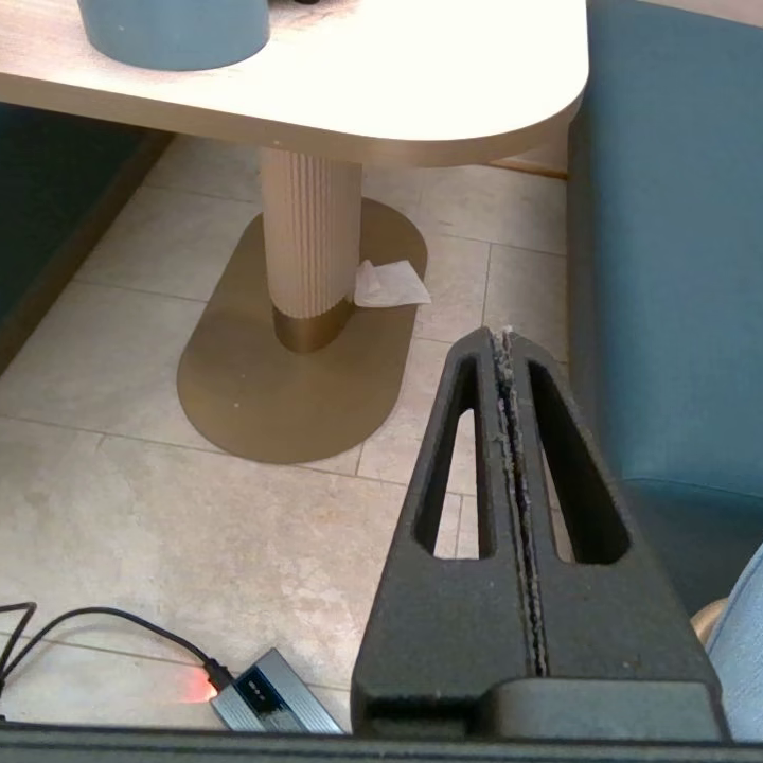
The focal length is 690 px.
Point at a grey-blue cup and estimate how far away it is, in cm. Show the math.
Position in the image: (179, 35)
Endpoints: (87, 35), (268, 35)
Span in the image = 268 - 87 = 181 px
True span ~ 11.2 cm
Distance from the camera = focal length * true span / span in the image = 690 * 11.2 / 181 = 42.7 cm
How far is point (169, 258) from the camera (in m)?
1.331
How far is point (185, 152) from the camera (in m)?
1.550
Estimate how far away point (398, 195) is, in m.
1.550
